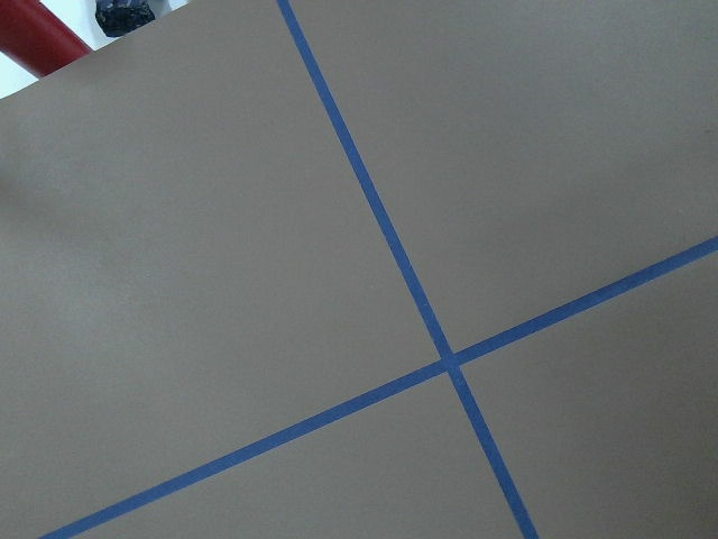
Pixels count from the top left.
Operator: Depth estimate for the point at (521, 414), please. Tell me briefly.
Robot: Depth: 39.0 centimeters.
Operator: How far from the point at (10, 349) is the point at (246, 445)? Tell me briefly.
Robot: approx 23.1 centimeters
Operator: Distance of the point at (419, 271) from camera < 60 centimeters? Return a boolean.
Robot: true
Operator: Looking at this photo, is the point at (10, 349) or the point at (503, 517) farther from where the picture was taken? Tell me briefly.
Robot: The point at (10, 349), I'd say.
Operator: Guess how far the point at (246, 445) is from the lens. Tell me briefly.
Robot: 41.5 centimeters from the camera.
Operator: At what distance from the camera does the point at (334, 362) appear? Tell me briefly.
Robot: The depth is 41.6 centimeters.
